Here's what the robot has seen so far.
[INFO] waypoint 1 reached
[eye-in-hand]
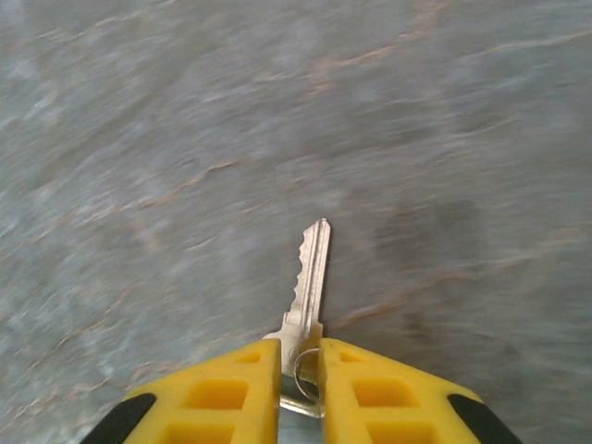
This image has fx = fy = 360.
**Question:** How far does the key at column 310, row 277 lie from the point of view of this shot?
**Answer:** 10.2 centimeters.

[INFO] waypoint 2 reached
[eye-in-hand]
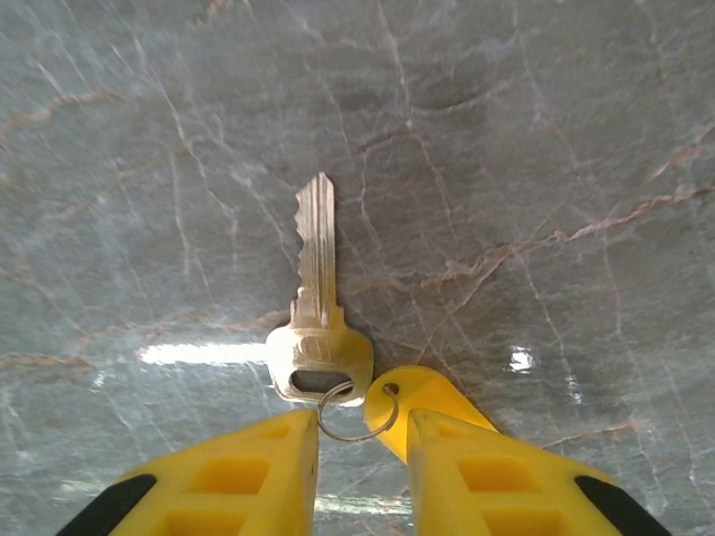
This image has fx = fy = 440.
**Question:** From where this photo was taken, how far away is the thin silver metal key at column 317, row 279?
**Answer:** 9.6 centimeters.

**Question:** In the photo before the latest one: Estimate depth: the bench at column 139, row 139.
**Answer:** 12.5 centimeters.

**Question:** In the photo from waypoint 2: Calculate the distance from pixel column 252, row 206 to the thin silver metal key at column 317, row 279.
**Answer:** 2.1 centimeters.

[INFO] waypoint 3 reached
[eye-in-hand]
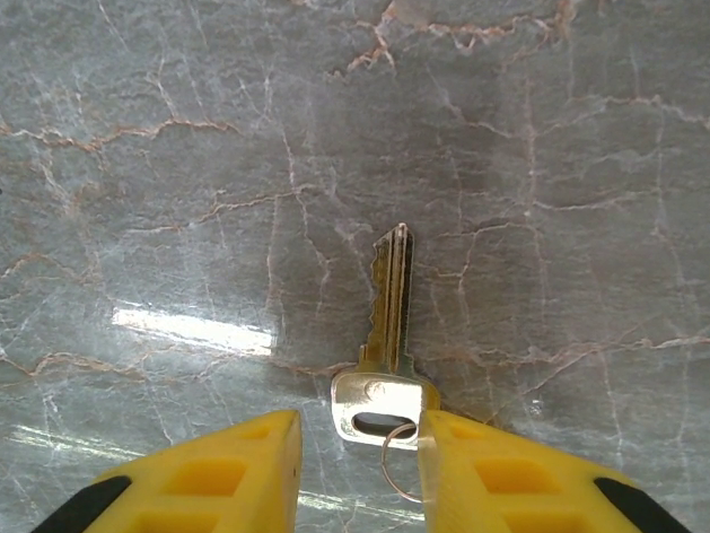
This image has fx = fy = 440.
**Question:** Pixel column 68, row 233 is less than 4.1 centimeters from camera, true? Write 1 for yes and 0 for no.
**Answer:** 0

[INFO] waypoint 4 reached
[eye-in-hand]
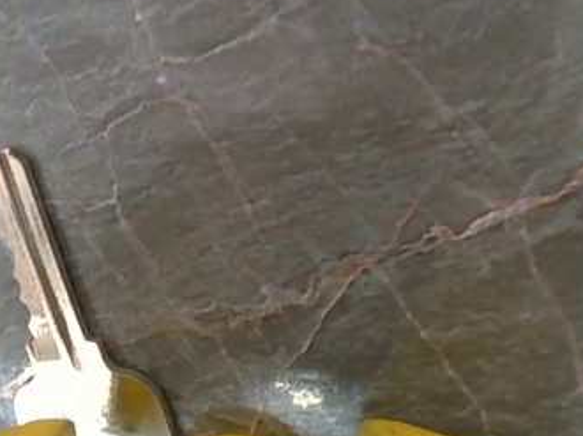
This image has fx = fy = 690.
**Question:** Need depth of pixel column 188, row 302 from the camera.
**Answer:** 9.2 centimeters.

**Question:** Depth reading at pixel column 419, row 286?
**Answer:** 8.6 centimeters.

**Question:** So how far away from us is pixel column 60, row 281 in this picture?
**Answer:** 9.3 centimeters.

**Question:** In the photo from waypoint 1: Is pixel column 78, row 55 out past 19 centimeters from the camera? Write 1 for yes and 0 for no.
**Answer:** 0

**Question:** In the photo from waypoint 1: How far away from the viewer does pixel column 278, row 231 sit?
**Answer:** 10.6 centimeters.

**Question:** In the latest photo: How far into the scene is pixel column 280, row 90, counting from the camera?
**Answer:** 8.0 centimeters.

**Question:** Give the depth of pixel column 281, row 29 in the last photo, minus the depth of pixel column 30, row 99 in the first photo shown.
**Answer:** -6.5 centimeters.

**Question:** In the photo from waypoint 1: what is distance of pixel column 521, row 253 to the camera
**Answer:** 8.6 centimeters.

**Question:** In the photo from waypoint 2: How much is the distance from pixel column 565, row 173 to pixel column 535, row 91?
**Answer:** 1.7 centimeters.

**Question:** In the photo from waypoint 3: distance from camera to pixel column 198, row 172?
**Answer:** 9.0 centimeters.

